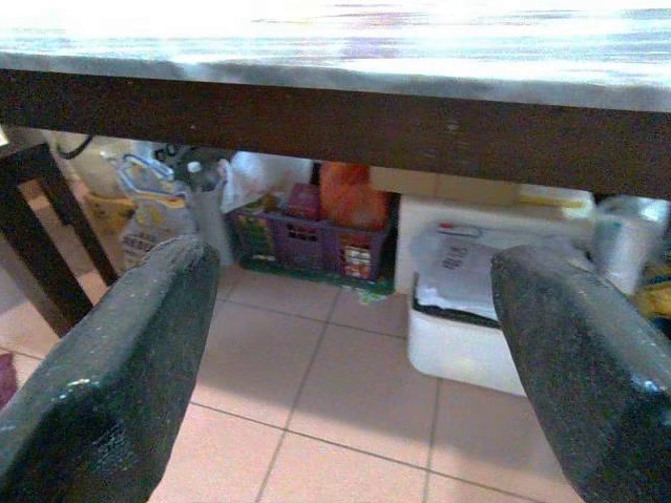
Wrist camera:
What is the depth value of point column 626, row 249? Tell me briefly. Depth: 75.7 cm.
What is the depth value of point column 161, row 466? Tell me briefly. Depth: 7.2 cm.
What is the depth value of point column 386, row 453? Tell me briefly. Depth: 80.3 cm.
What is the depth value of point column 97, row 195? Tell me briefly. Depth: 122.7 cm.
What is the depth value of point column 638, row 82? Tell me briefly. Depth: 25.3 cm.
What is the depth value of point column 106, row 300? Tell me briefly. Depth: 7.0 cm.
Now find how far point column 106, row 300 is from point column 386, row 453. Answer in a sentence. I get 83.3 cm.
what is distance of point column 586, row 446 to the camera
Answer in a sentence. I'd estimate 6.8 cm.
